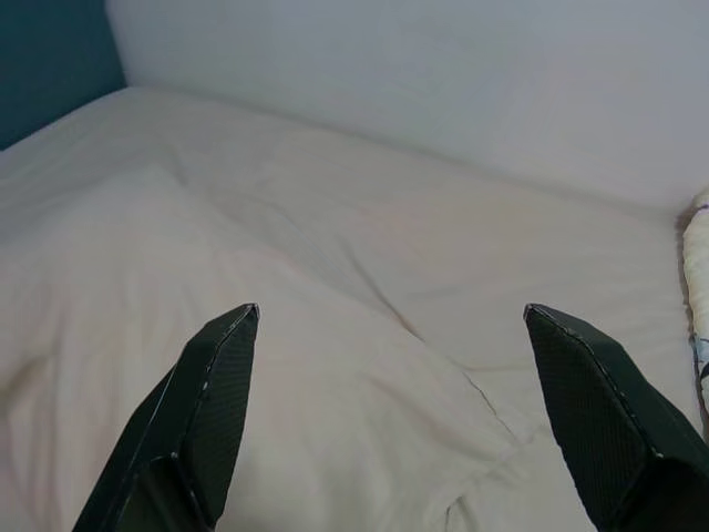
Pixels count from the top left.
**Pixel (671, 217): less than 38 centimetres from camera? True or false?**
false

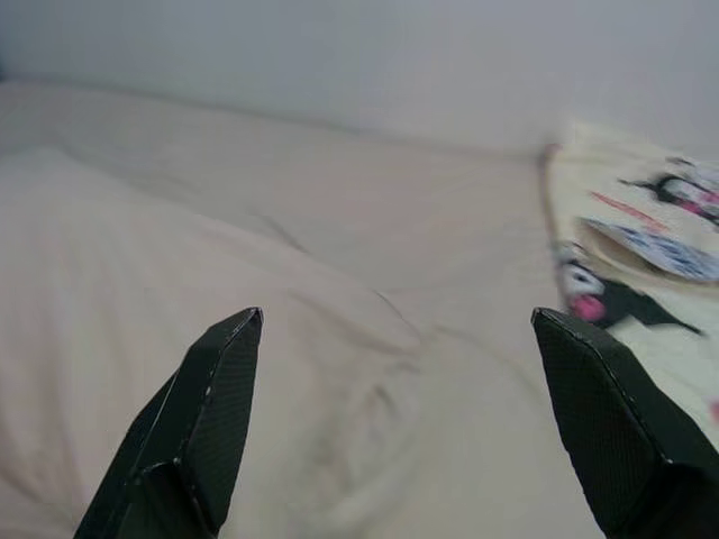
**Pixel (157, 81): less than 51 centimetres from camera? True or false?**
false

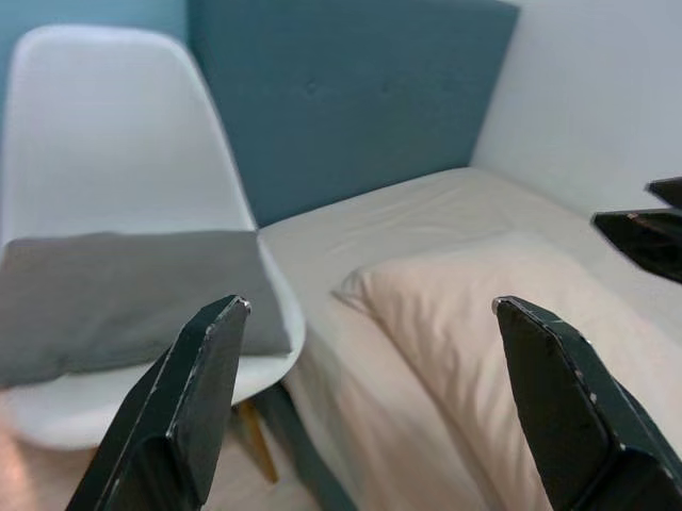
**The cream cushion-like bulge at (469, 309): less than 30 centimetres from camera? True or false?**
false

